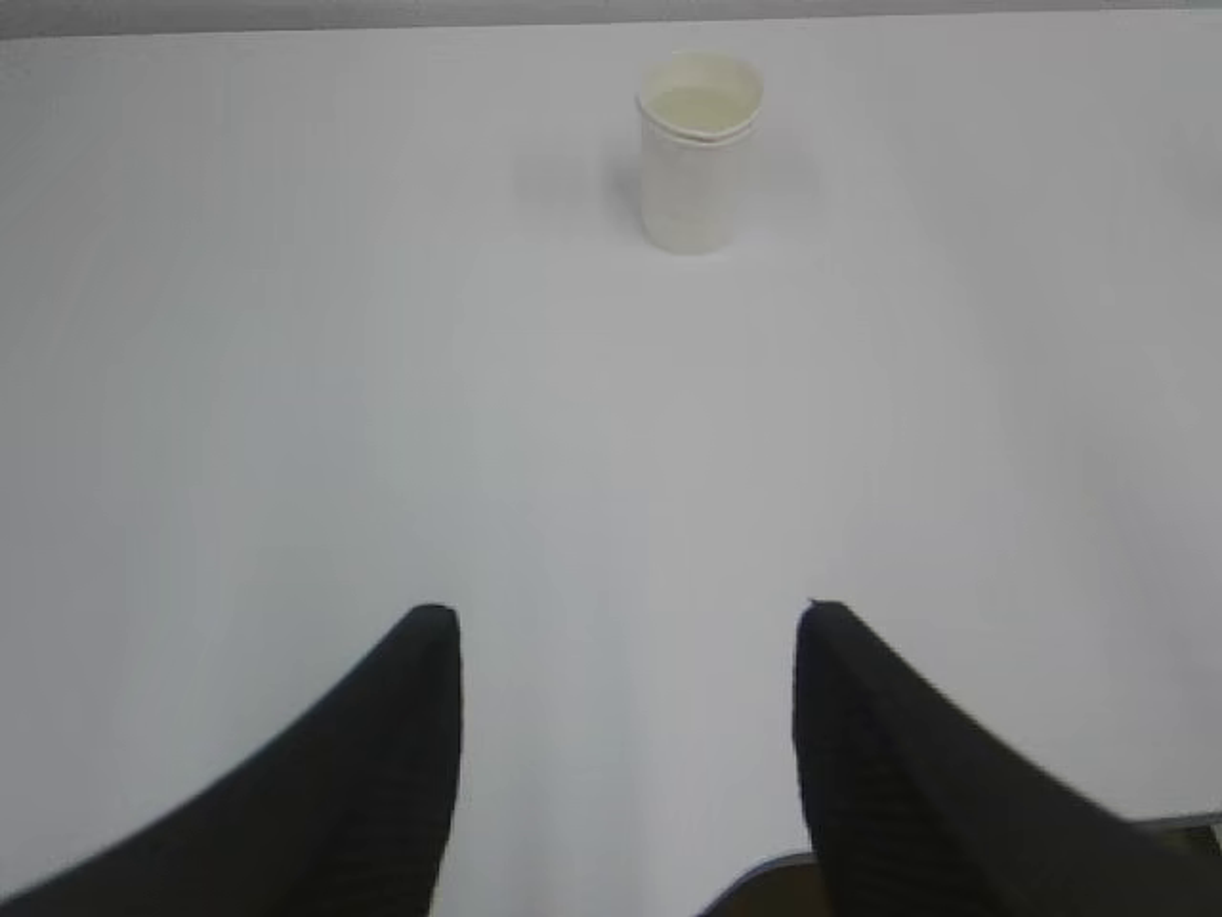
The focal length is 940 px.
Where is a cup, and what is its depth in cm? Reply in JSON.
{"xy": [697, 100], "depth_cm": 51.3}
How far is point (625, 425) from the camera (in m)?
0.457
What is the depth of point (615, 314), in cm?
50.5
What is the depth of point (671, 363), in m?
0.483
